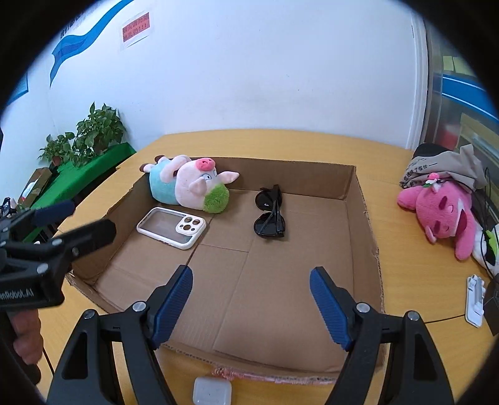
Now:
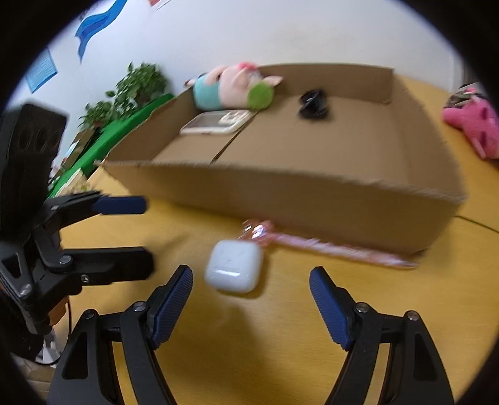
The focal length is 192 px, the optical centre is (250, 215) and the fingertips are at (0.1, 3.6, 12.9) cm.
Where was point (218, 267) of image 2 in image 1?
[201, 398]
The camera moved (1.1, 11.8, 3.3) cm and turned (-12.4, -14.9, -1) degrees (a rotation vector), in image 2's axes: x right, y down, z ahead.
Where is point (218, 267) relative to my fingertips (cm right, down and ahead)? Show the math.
Match in image 1: (201, 398)
Lens distortion: too large to triangulate
Depth by eye ≈ 14.1 cm
Right of the camera ≈ -2.5 cm
Down from the camera ≈ 3.9 cm
From the fingertips = (right, down, depth) - fingertips = (-2.5, 3.9, 14.1) - (0.1, 3.6, 12.9) = (-2.6, 0.3, 1.2) cm
Would the fingertips close on that exact spot? maybe
